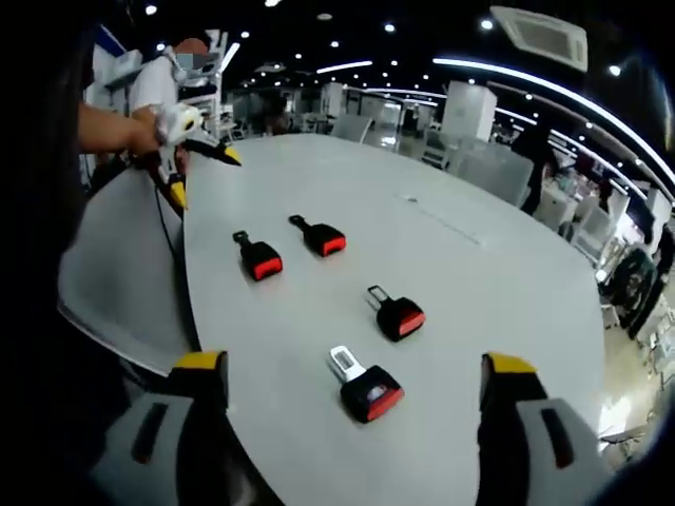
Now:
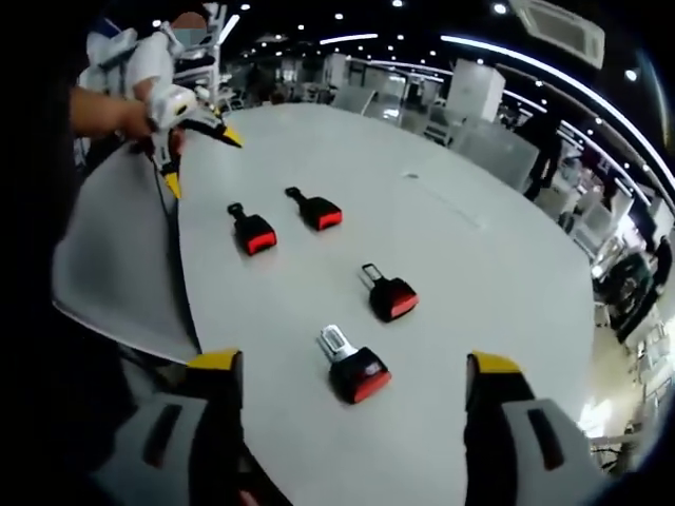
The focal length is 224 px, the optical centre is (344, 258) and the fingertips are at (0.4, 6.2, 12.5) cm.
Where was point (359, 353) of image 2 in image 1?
[369, 372]
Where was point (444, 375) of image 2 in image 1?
[456, 389]
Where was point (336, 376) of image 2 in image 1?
[348, 396]
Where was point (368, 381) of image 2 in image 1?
[381, 399]
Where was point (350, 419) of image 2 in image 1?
[363, 437]
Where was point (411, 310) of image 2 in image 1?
[419, 328]
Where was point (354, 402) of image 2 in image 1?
[367, 420]
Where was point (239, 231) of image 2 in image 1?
[245, 258]
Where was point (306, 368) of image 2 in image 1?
[316, 390]
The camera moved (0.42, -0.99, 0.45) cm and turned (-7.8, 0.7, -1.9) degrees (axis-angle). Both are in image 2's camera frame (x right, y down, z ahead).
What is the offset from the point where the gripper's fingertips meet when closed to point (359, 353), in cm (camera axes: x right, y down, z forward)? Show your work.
Same point in image 1: (369, 372)
Lens distortion: too large to triangulate
Estimated depth ≈ 20.7 cm
Right of the camera ≈ 1.4 cm
Down from the camera ≈ 9.5 cm
From the fingertips = (right, down, depth) − fingertips = (1.4, 9.5, 20.7) − (0.4, 6.2, 12.5) = (1.0, 3.3, 8.2) cm
Between the fingers? no
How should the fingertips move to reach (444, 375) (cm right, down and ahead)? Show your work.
Same point in image 1: (456, 389)
Lens distortion: too large to triangulate
Estimated depth ≈ 21.9 cm
Right of the camera ≈ 11.8 cm
Down from the camera ≈ 13.9 cm
From the fingertips = (right, down, depth) − fingertips = (11.8, 13.9, 21.9) − (0.4, 6.2, 12.5) = (11.4, 7.7, 9.4) cm
Between the fingers? no
